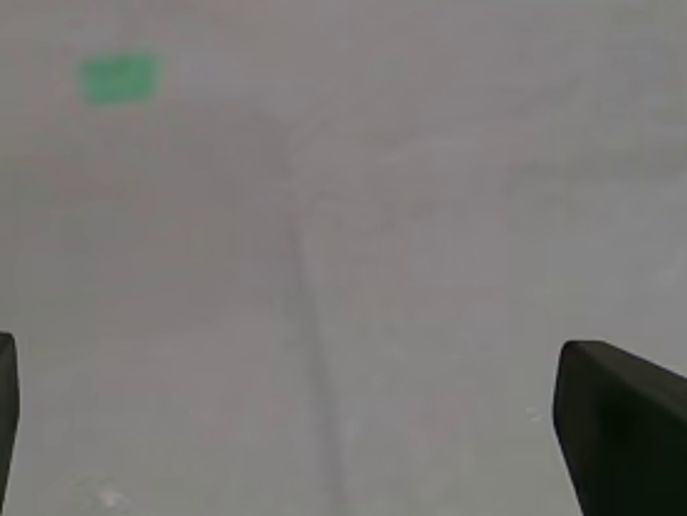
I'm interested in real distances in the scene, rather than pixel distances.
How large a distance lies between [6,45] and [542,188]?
202mm

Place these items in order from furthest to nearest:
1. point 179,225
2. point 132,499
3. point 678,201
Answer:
point 678,201 → point 179,225 → point 132,499

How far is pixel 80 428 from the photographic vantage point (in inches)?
11.72

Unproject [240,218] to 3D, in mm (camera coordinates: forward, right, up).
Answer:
(328, -35, 14)

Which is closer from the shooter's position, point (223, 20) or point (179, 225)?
point (179, 225)

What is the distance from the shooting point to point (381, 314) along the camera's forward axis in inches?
12.76

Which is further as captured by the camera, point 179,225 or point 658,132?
point 658,132

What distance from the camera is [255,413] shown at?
12.11 inches

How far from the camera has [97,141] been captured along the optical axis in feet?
1.083

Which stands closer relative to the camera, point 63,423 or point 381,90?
point 63,423

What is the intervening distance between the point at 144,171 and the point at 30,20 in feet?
0.253

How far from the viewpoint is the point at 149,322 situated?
0.312 m

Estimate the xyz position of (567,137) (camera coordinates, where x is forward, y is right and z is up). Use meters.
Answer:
(0.354, 0.079, 0.044)

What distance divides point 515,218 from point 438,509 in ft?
0.337

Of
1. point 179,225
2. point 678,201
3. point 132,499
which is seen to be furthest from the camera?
point 678,201

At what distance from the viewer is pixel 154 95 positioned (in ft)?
1.112

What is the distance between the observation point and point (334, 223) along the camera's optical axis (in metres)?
0.332

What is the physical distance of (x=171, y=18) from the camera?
1.150 feet

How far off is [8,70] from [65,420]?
0.431 feet

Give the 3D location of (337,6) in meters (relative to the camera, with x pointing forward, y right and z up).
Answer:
(0.361, -0.002, 0.096)

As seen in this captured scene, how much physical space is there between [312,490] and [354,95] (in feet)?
0.461

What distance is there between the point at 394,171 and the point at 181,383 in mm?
106

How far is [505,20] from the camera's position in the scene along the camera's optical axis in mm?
368
